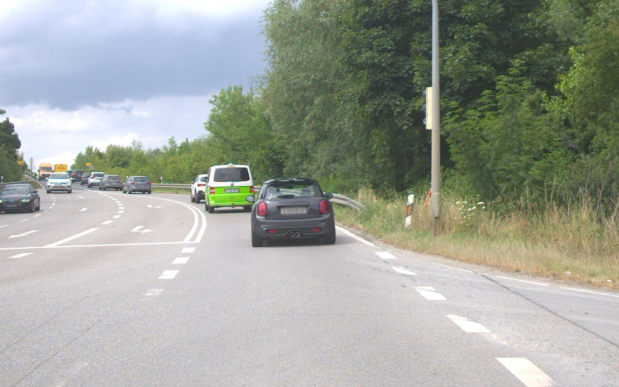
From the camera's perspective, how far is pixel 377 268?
18.4 metres

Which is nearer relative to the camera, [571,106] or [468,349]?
[468,349]

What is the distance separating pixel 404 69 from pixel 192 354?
27.3m

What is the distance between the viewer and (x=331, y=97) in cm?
4587

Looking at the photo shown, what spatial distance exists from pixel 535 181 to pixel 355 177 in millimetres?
32826

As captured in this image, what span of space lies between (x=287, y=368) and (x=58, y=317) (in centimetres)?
409

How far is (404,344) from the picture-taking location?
10.5 meters

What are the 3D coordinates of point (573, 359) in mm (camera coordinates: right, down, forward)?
(2178, 1366, 9664)

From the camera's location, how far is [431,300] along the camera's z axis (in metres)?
14.3

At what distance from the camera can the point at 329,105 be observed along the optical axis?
151 ft

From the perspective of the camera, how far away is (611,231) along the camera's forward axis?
808 inches

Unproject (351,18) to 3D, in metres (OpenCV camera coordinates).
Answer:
(1.44, -5.90, 39.68)

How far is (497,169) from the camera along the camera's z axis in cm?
2438

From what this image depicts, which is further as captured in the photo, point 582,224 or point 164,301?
point 582,224

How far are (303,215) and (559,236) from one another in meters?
5.02

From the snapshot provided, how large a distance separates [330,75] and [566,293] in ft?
106

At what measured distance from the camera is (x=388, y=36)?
122 ft

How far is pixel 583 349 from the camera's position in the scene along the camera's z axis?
405 inches

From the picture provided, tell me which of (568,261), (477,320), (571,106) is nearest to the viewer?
(477,320)

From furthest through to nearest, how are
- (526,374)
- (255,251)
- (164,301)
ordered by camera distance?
1. (255,251)
2. (164,301)
3. (526,374)

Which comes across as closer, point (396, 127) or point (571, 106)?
point (571, 106)

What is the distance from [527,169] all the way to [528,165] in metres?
0.11

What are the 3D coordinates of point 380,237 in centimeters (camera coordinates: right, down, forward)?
(156, 97, 2560)
